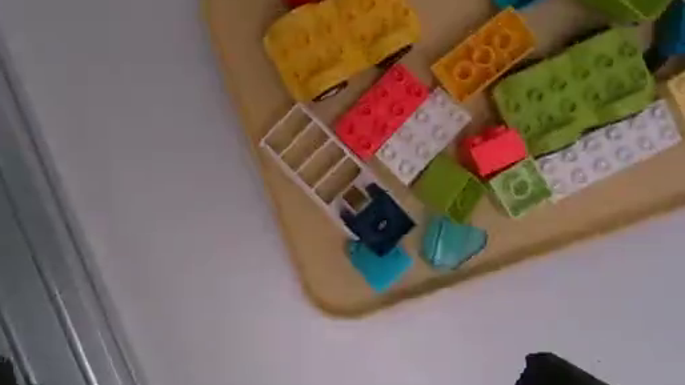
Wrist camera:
<question>If the photo were rotated 180 degrees, would the studded plastic block at pixel (491, 51) be to the right or left of the long plastic block at pixel (597, 84)?</question>
<answer>Right</answer>
<question>Name the side of the long plastic block at pixel (597, 84) where the studded plastic block at pixel (491, 51) isn't, right or left.</question>
<answer>Right</answer>
